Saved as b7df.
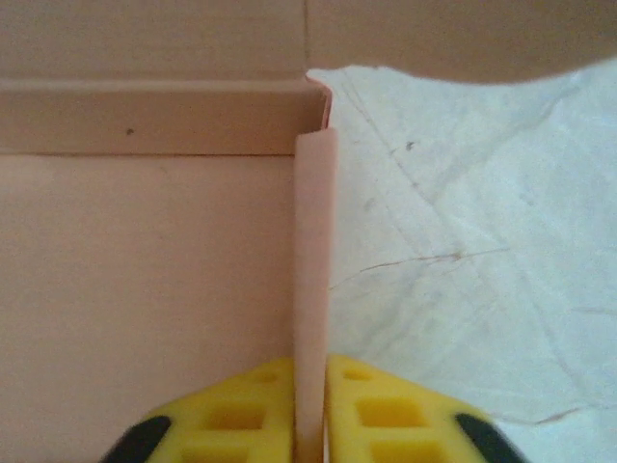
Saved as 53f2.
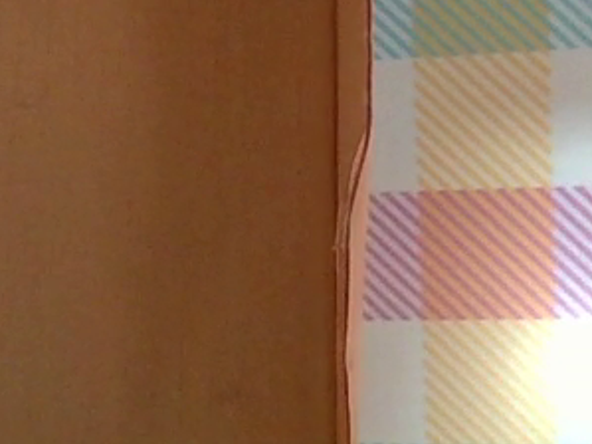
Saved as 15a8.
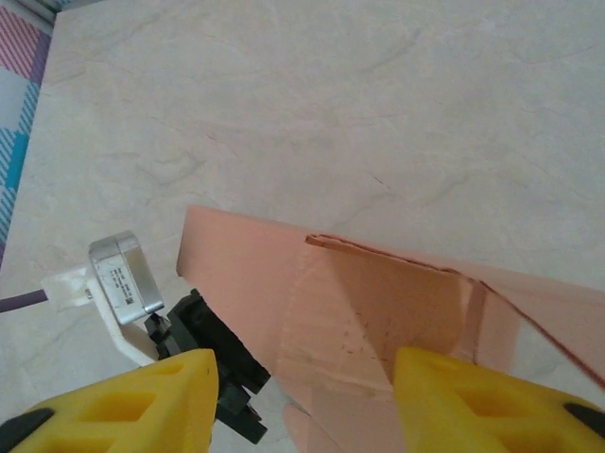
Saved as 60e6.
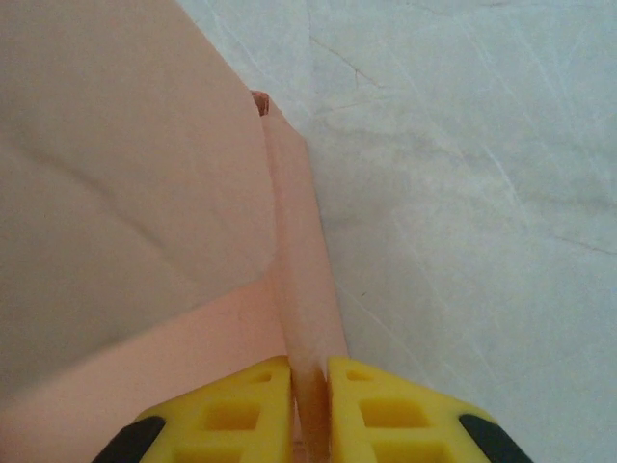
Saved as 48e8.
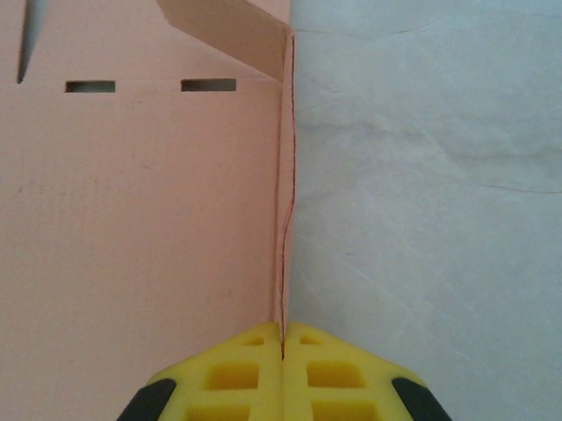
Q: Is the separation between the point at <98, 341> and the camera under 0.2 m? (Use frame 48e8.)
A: yes
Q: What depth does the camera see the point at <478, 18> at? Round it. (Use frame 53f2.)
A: Its depth is about 0.49 m.
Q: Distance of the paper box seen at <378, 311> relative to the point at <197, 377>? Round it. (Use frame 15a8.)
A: It's about 0.05 m.
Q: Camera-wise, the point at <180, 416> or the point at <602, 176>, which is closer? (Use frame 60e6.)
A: I'd say the point at <180, 416>.
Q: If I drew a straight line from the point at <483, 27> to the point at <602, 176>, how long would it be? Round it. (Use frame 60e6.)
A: Around 0.06 m.
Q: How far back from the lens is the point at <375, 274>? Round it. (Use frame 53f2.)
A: I'd estimate 0.53 m.
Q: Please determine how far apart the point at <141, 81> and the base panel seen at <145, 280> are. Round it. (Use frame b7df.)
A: roughly 0.05 m
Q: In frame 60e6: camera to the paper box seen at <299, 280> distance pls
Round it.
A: The paper box seen at <299, 280> sits about 0.09 m away.
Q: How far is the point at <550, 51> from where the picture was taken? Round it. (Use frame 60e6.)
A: Roughly 0.11 m.
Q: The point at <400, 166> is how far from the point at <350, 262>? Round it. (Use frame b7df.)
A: Close to 0.03 m.
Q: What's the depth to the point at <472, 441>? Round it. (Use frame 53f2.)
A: Somewhere near 0.53 m.
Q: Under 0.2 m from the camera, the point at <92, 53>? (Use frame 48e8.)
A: yes
